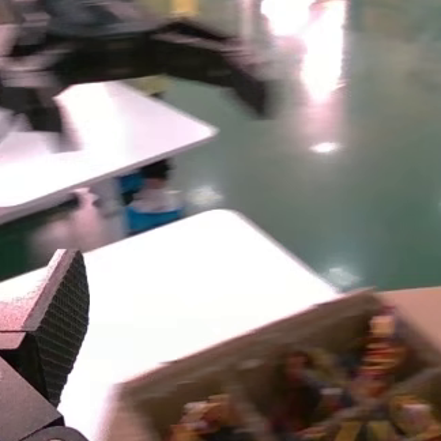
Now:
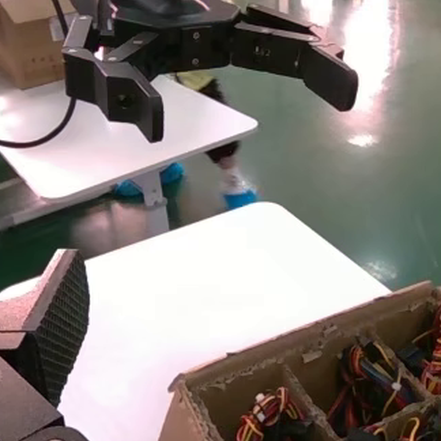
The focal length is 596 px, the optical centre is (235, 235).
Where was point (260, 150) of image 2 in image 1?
[222, 157]
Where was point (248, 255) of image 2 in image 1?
[202, 262]
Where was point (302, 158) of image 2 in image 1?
[264, 165]
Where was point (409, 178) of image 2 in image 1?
[368, 185]
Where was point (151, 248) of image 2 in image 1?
[105, 256]
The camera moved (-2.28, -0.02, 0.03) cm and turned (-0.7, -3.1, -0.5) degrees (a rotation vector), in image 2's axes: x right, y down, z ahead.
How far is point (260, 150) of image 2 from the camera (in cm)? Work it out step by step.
Same point in image 1: (222, 157)
Lens distortion: small
Without the rotation = (222, 157) rotated by (0.7, 3.1, 0.5) degrees = (255, 150)
Parallax in x = 255 - 260 = -5 px, too small to triangulate
Estimated depth ~ 259.6 cm
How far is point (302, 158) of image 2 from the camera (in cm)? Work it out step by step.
Same point in image 1: (264, 165)
Lens distortion: small
Without the rotation = (264, 165) rotated by (0.7, 3.1, 0.5) degrees = (297, 158)
Parallax in x = 297 - 302 = -5 px, too small to triangulate
Estimated depth ~ 251.0 cm
